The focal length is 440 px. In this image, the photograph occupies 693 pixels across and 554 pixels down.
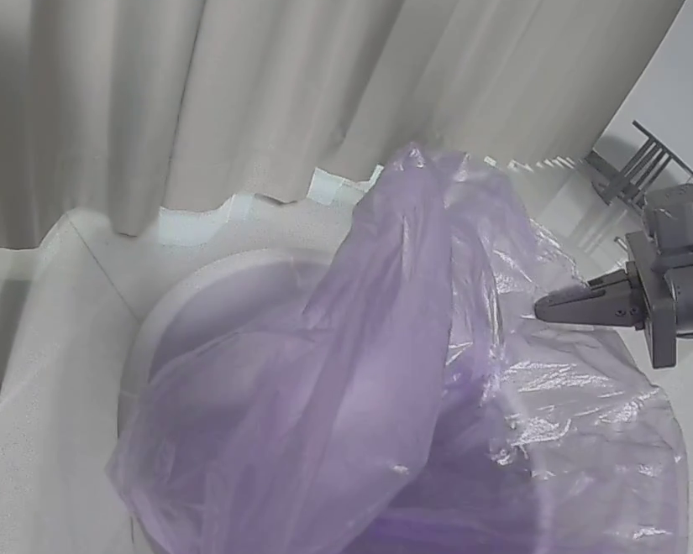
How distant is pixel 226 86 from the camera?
495mm

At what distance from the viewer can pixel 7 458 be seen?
0.274 m

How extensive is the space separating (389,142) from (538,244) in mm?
672

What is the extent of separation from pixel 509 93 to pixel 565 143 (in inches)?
41.55

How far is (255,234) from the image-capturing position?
0.686 m

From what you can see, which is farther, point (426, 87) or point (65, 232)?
point (426, 87)

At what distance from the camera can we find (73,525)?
264 mm

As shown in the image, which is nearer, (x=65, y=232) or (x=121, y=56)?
(x=121, y=56)

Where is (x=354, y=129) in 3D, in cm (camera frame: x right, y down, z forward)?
(2.2, -26.6, 79.6)

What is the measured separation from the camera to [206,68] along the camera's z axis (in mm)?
462

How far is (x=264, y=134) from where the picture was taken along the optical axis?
2.067 ft

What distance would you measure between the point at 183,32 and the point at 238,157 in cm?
25.3

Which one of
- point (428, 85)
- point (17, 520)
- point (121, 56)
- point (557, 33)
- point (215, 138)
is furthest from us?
point (557, 33)

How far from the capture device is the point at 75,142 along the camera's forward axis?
0.428m

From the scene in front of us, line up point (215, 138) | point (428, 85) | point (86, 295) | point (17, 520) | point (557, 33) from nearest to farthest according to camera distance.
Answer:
point (17, 520)
point (86, 295)
point (215, 138)
point (428, 85)
point (557, 33)

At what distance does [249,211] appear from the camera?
721 millimetres

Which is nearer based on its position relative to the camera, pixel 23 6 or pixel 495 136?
pixel 23 6

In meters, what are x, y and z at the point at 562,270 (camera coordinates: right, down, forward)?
(0.139, -0.006, 0.280)

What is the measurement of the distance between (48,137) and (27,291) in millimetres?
183

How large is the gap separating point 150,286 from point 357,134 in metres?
0.479

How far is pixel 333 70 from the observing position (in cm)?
58.5

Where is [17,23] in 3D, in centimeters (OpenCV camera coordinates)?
(-25.7, -23.0, 27.5)

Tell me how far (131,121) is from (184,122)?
0.295 ft
